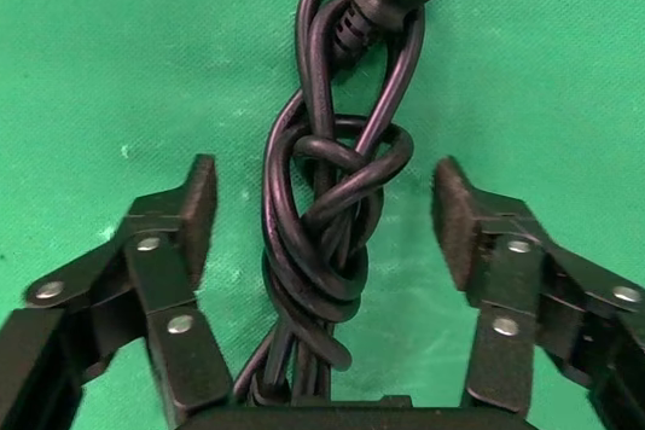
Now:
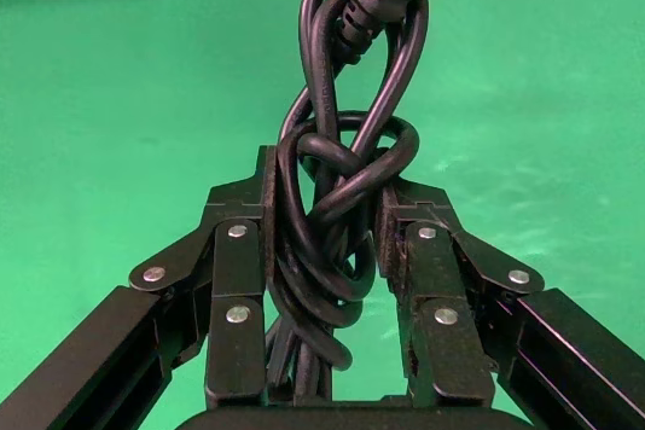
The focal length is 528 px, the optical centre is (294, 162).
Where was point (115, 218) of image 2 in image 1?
out of view
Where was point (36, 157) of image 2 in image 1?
out of view
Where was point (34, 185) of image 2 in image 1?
out of view
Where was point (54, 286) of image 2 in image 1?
out of view
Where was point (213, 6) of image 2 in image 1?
out of view
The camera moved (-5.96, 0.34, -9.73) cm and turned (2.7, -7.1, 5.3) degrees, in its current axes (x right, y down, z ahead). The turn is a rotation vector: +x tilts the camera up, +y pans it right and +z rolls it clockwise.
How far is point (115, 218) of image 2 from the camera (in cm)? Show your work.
In image 1: out of view, so can't triangulate
Depth ≈ 30.6 cm
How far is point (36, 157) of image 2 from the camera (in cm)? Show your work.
In image 1: out of view, so can't triangulate
Depth ≈ 30.6 cm
